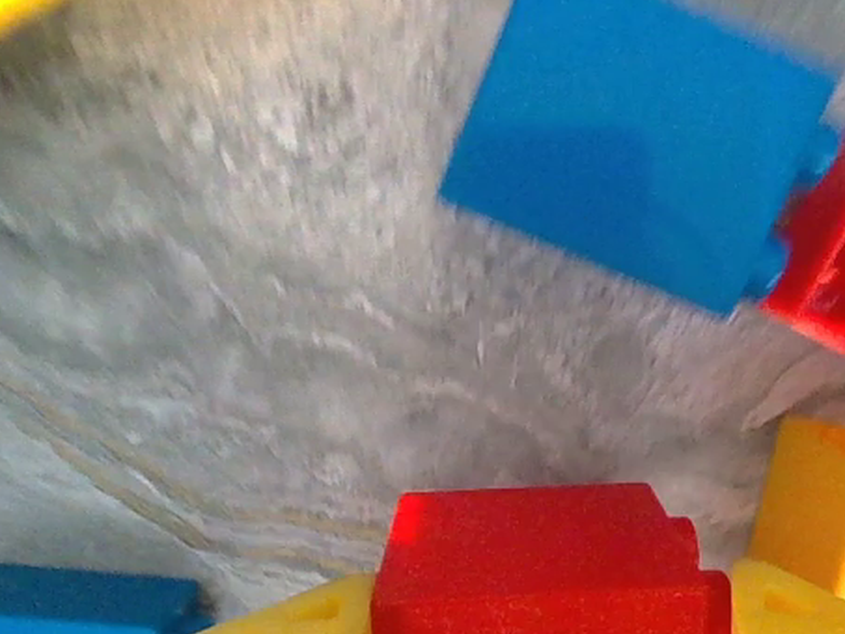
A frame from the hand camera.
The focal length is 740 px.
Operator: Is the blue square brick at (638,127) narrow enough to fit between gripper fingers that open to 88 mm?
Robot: Yep
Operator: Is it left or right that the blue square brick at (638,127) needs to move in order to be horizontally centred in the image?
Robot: left
